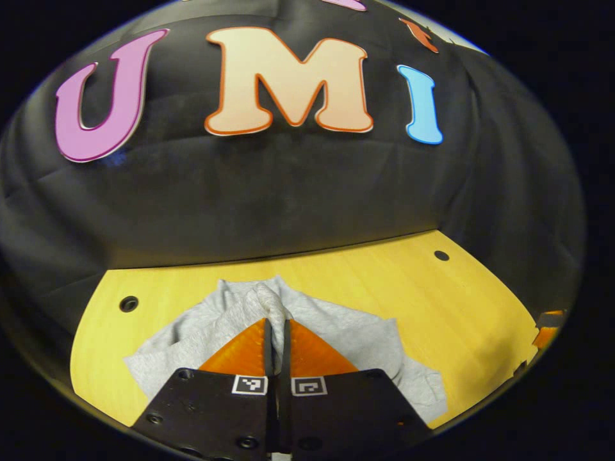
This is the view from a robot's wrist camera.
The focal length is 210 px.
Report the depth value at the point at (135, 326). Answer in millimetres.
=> 253 mm
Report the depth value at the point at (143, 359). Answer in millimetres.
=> 173 mm
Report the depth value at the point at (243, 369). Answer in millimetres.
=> 71 mm
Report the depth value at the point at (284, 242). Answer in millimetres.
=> 479 mm
